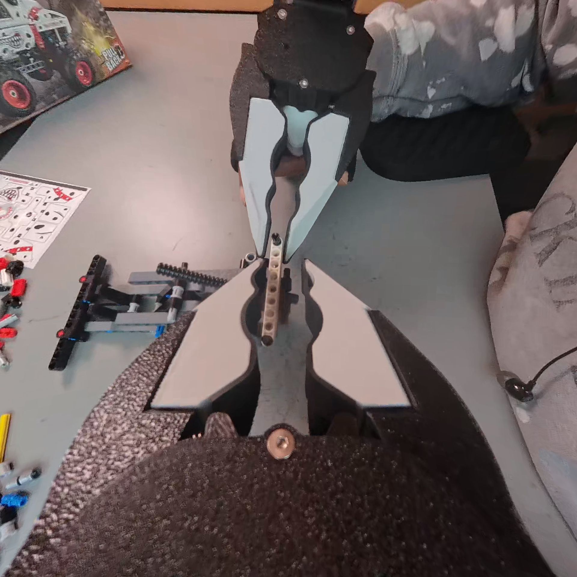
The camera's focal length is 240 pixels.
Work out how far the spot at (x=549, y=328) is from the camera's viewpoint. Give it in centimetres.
16.5

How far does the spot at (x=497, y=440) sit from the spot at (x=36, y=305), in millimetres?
393

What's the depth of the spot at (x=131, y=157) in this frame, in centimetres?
29.8

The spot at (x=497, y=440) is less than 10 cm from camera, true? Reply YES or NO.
NO

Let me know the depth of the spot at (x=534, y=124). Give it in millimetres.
295

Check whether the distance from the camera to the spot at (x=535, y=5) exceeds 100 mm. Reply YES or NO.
YES

